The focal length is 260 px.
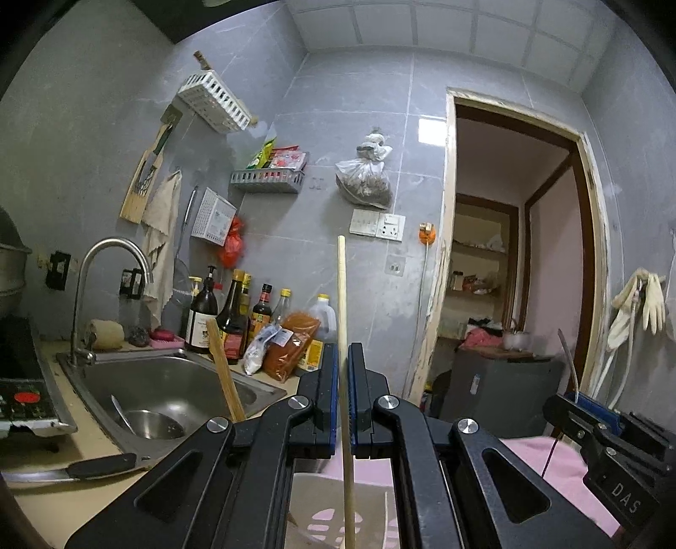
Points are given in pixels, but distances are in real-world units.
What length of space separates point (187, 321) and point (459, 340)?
1814mm

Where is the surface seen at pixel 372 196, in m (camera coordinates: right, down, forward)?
(0.102, -0.273, 0.765)

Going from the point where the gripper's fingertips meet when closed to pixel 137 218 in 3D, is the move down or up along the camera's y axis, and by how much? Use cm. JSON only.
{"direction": "up", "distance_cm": 20.4}

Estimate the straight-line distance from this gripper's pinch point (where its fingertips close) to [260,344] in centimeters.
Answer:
59.1

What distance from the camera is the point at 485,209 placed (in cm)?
195.8

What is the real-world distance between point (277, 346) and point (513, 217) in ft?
7.04

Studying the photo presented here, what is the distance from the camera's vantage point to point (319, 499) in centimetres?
12.3

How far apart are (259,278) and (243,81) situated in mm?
773

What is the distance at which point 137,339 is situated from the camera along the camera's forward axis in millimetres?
519

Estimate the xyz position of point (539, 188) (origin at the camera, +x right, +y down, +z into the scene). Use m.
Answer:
(1.493, -0.717, 1.414)

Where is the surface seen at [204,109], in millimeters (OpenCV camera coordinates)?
(-401, -519, 560)

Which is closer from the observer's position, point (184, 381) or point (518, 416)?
point (184, 381)

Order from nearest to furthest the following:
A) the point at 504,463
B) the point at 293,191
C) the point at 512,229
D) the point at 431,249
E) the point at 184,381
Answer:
the point at 504,463, the point at 184,381, the point at 431,249, the point at 293,191, the point at 512,229

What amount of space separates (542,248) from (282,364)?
181.9 centimetres

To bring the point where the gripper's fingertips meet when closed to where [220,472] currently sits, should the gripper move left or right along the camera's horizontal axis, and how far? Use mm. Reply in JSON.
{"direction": "left", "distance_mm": 31}

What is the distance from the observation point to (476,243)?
1991mm

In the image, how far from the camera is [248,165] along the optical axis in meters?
0.84

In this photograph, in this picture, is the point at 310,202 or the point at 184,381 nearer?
the point at 184,381

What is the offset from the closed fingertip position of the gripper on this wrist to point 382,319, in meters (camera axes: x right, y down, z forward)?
(0.129, 0.071, 0.640)

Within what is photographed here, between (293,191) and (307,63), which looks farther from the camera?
(307,63)

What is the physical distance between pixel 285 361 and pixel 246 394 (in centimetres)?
15.2

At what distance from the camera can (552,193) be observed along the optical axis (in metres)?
1.24

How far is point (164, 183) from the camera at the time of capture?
55.8cm

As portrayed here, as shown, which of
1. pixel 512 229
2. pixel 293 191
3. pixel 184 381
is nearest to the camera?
pixel 184 381

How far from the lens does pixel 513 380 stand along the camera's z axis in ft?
3.10

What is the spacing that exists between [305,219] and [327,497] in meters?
0.83

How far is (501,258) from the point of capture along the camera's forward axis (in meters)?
1.91
